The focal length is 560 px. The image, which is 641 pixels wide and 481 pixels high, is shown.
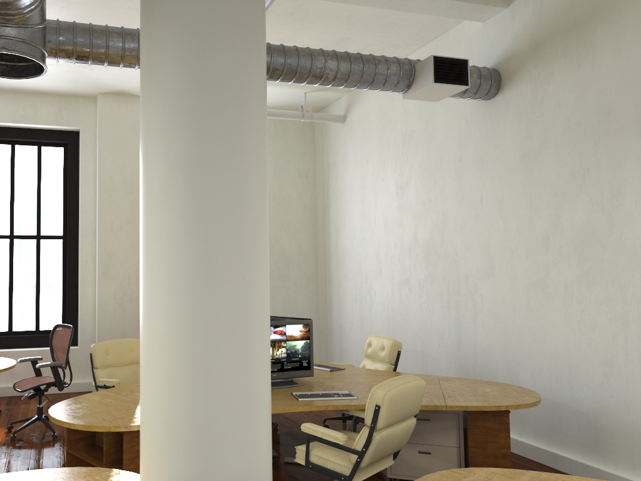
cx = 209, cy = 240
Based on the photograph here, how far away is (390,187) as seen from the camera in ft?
24.0

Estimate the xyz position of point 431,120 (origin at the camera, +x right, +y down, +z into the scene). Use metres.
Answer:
(2.61, -1.41, 6.53)

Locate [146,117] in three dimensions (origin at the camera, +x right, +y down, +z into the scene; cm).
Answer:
(-25, -48, 215)

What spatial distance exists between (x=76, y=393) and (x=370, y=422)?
556 cm

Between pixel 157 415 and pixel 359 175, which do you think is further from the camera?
pixel 359 175

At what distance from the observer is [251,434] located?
201 cm

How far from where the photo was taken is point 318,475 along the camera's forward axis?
15.5 feet

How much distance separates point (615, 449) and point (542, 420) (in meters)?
0.68

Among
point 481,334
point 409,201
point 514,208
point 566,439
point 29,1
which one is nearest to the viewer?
point 29,1

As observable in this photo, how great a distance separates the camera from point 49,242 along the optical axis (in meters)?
15.0

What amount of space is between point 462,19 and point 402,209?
2.33 m

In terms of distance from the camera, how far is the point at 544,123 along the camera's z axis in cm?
501

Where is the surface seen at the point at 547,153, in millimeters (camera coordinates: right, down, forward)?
(3033, -784, 4984)

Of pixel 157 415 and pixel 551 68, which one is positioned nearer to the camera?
pixel 157 415

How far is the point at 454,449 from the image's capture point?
4305mm

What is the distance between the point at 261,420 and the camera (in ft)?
6.76

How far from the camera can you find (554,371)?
4898mm

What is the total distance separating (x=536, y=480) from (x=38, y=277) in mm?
7200

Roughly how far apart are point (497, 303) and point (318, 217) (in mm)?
4070

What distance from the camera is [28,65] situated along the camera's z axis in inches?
158

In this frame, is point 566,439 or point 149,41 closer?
point 149,41

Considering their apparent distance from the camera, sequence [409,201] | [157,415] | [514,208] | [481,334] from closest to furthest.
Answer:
[157,415] → [514,208] → [481,334] → [409,201]

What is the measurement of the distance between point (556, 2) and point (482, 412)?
362 cm
